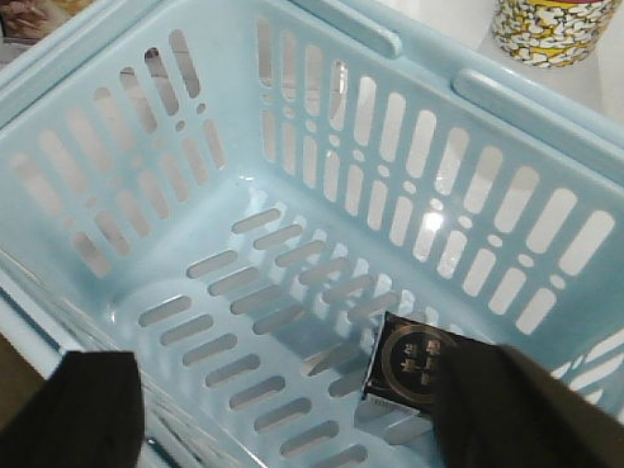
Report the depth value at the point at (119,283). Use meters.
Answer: Roughly 0.430 m from the viewpoint.
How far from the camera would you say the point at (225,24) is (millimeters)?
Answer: Roughly 366 mm.
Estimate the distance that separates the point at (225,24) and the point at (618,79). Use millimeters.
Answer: About 344 mm.
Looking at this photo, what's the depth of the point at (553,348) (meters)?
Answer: Somewhere near 0.365 m.
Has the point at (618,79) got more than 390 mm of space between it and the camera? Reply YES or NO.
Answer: YES
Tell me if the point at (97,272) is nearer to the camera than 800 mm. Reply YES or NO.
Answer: YES
